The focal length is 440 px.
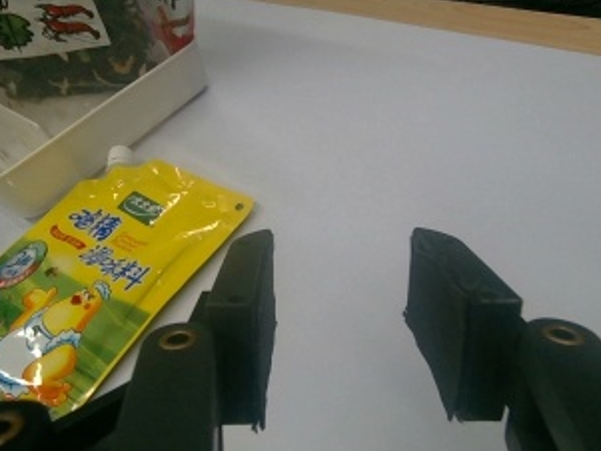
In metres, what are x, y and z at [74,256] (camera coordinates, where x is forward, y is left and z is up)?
(0.291, 0.151, -0.021)

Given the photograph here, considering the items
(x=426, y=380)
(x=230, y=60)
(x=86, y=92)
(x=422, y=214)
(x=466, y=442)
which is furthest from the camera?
(x=230, y=60)

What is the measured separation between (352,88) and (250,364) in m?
0.34

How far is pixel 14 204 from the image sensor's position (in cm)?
33.2

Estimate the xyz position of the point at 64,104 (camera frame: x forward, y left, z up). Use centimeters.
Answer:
(39.4, 21.3, 10.9)

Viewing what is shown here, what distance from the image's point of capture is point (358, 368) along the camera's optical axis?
217mm

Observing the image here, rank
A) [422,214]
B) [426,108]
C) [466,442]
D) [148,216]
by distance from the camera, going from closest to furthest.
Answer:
[466,442] → [422,214] → [148,216] → [426,108]

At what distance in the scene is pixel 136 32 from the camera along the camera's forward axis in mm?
363

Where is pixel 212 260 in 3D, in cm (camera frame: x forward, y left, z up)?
(28.2, 5.7, -2.3)

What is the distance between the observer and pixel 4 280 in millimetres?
286

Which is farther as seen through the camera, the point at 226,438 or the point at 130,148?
the point at 130,148

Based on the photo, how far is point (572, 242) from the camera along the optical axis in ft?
0.78

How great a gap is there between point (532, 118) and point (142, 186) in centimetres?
28.7

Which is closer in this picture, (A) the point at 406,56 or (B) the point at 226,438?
(B) the point at 226,438

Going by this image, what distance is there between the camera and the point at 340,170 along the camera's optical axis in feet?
1.03

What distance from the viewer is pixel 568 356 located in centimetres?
6.2

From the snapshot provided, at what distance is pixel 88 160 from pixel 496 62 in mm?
344

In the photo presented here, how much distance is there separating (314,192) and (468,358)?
237 mm

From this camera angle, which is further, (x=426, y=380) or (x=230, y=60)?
(x=230, y=60)

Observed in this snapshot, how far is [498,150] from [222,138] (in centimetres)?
21.5

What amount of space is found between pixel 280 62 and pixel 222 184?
6.67 inches

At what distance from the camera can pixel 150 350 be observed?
6.7cm

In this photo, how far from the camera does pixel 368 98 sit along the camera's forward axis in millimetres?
363
